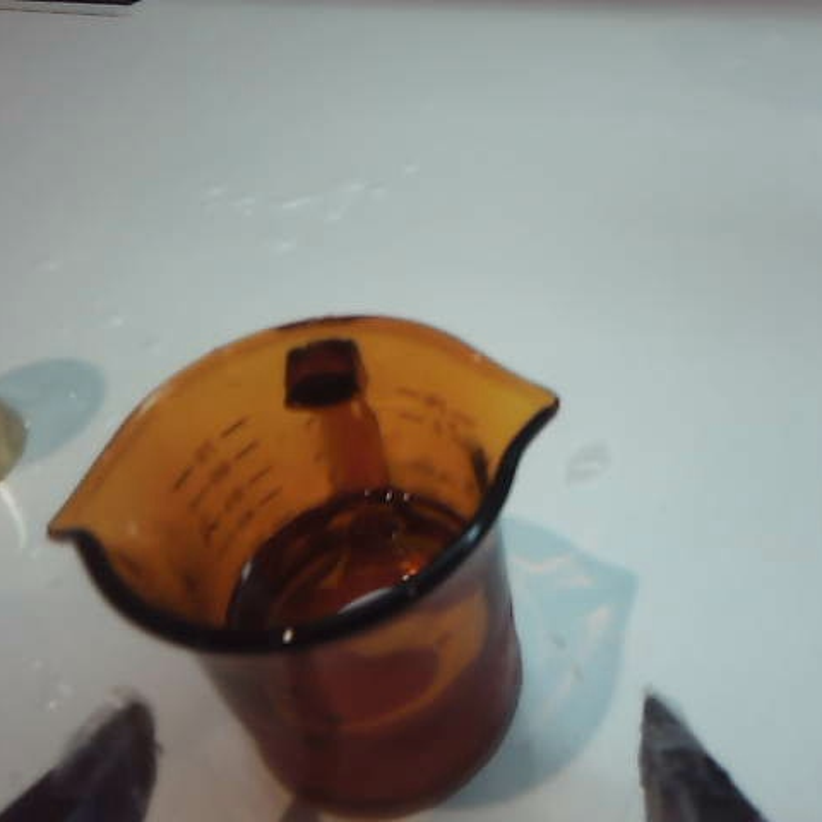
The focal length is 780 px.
### how much further forward from fingertips to the small amber measuring cup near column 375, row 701
Reply in plain English.
The axial distance from the jaws to the small amber measuring cup is 0.9 cm.

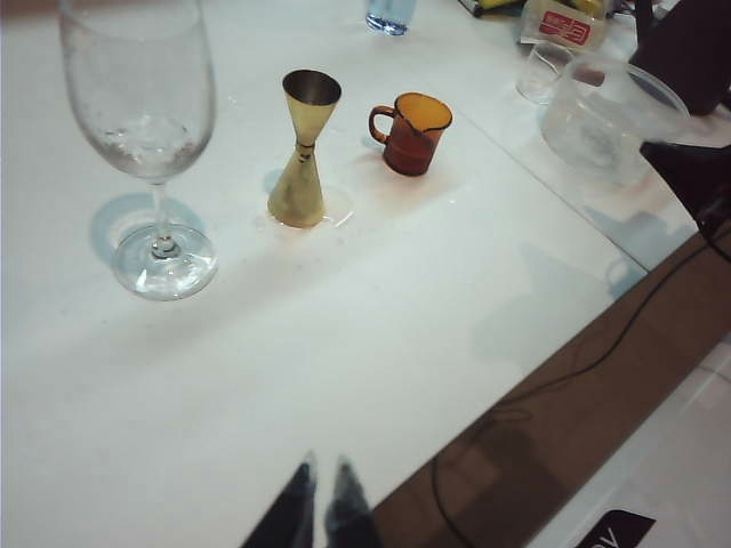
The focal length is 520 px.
### how much further forward from fingertips to the jigger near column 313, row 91
Reply in plain English.
The axial distance from the jaws to the jigger is 33.7 cm.

